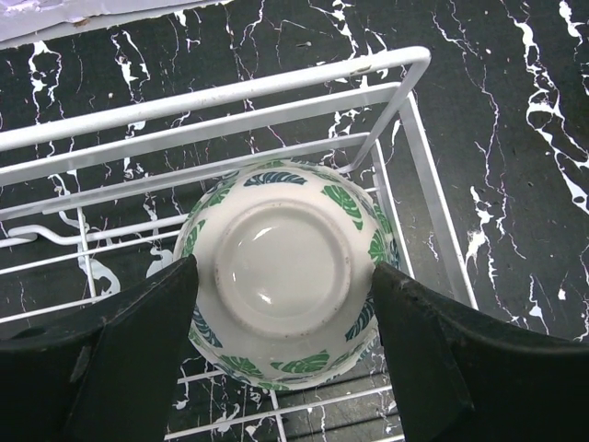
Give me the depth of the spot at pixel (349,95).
140 mm.
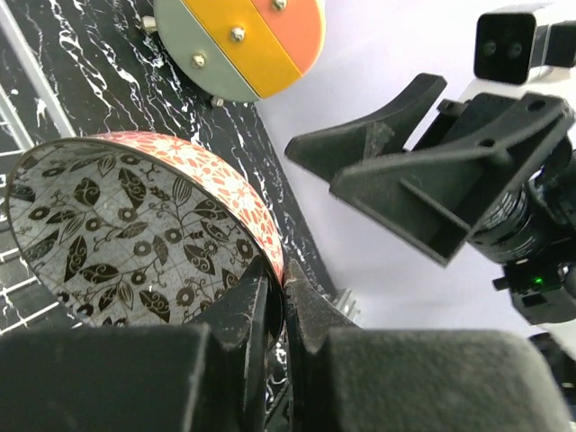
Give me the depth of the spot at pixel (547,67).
207 mm.
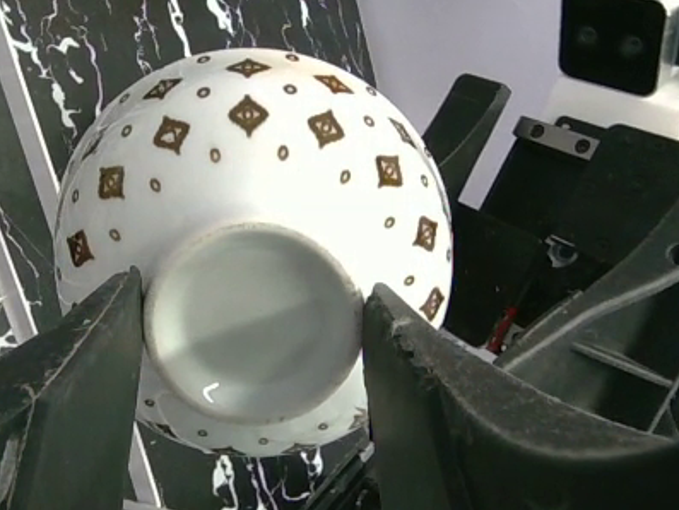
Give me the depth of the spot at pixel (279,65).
166 mm.
